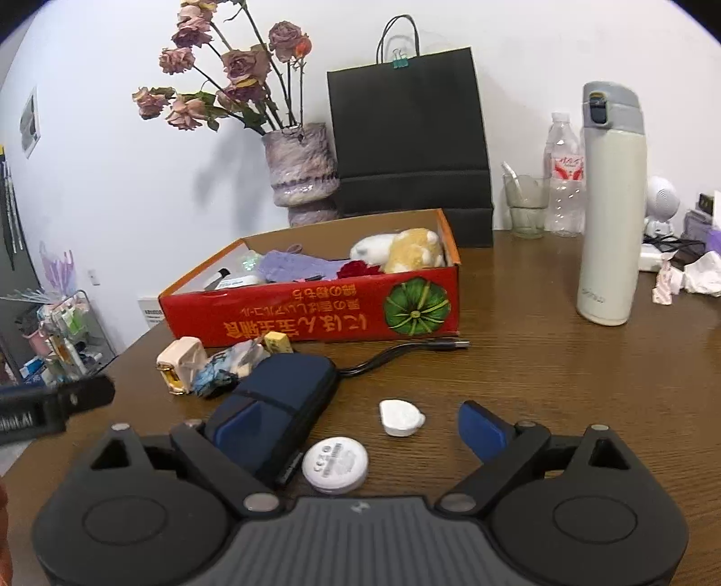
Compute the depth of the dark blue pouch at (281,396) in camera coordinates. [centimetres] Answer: I'd say 22.4cm.
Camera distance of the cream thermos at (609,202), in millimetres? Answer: Looks like 216mm.
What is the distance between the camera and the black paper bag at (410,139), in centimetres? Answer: 46.2cm, roughly.
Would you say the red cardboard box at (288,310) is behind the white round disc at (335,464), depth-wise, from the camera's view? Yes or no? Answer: Yes
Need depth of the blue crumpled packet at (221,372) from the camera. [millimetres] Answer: 262mm.
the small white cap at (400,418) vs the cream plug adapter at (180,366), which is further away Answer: The cream plug adapter.
